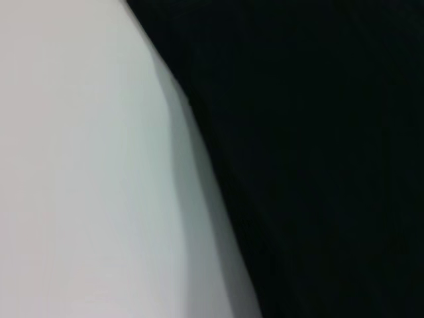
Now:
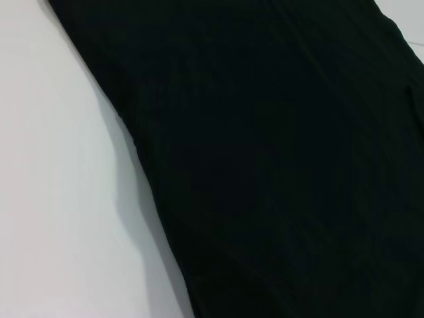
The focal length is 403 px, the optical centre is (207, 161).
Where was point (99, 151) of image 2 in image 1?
[155, 111]
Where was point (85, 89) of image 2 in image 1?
[140, 52]
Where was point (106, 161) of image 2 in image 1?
[162, 121]
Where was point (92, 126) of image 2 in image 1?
[148, 87]
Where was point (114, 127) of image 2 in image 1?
[168, 89]
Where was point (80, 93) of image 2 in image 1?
[136, 55]
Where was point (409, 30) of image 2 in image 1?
out of view
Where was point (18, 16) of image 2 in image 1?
out of view
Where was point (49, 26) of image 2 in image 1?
out of view
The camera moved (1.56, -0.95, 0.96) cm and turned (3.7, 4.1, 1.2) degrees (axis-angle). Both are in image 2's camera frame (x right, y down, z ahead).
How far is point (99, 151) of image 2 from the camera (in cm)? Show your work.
In image 1: (155, 111)
Lens distortion: small
Corrected for the turn = (155, 111) rotated by (-3.7, -4.1, -1.2) degrees = (125, 138)
Shift in x = 125 − 99 = 26 px
Pixels from centre = 125 − 207 = -82 px
Depth = (focal length × move right − pixels from centre × move ahead) ÷ shift = (403 × 1.56 − (-82) × 0.96) ÷ 26 = (628.68 − (-78.72)) ÷ 26 = 707.4 ÷ 26 = 27.2 cm
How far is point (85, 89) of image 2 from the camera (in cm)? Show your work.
In image 1: (140, 52)
Lens distortion: small
Corrected for the turn = (140, 52) rotated by (-3.7, -4.1, -1.2) degrees = (109, 80)
Shift in x = 109 − 85 = 24 px
Pixels from centre = 109 − 207 = -98 px
Depth = (focal length × move right − pixels from centre × move ahead) ÷ shift = (403 × 1.56 − (-98) × 0.96) ÷ 24 = (628.68 − (-94.08)) ÷ 24 = 722.76 ÷ 24 = 30.1 cm
